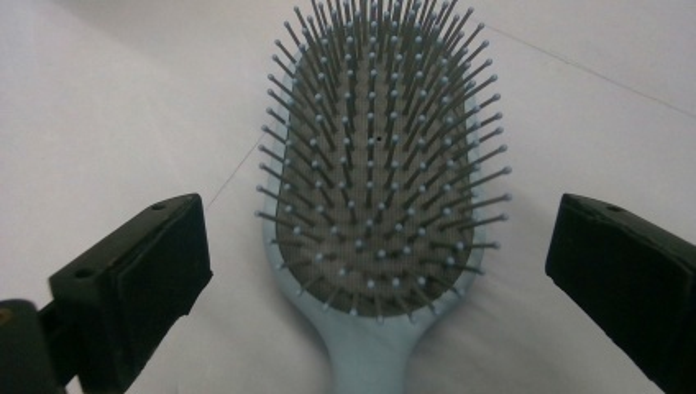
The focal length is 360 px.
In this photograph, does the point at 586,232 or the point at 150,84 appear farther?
the point at 150,84

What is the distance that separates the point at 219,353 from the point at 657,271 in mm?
118

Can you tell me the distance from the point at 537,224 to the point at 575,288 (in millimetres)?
49

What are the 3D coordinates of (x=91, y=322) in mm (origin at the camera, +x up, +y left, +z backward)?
(-20, 41, -56)

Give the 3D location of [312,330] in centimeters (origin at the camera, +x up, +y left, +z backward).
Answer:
(-4.5, 1.2, -11.9)

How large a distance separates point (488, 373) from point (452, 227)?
57 mm

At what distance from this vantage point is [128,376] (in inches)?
2.38

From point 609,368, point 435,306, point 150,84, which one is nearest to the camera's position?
point 435,306

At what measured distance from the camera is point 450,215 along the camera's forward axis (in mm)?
92

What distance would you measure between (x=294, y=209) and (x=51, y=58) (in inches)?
5.88

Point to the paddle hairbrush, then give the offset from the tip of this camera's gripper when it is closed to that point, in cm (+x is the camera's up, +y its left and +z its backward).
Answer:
[373,247], offset (-0.6, 0.2, 2.2)

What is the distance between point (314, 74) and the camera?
0.111m

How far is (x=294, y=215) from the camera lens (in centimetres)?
9.6

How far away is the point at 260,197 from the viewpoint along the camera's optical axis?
0.441ft

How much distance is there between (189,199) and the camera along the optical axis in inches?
3.23

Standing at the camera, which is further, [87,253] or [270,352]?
[270,352]

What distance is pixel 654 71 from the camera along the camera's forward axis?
14.9 cm

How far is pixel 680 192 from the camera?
0.132 m
